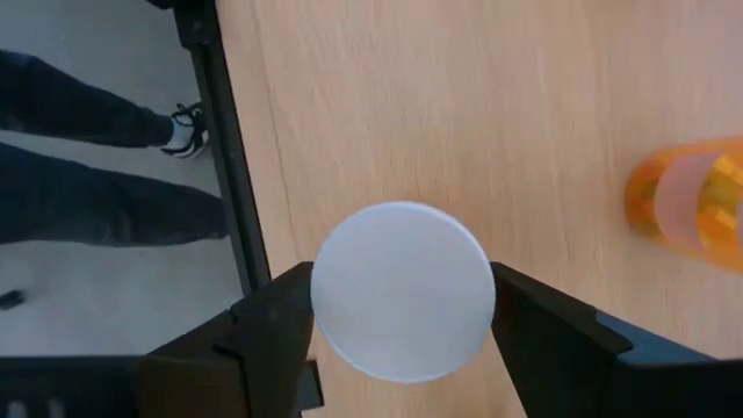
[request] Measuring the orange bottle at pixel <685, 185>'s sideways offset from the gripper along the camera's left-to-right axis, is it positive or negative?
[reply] Positive.
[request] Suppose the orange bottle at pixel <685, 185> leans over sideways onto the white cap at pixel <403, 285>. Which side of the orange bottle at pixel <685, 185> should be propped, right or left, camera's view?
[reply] Left.
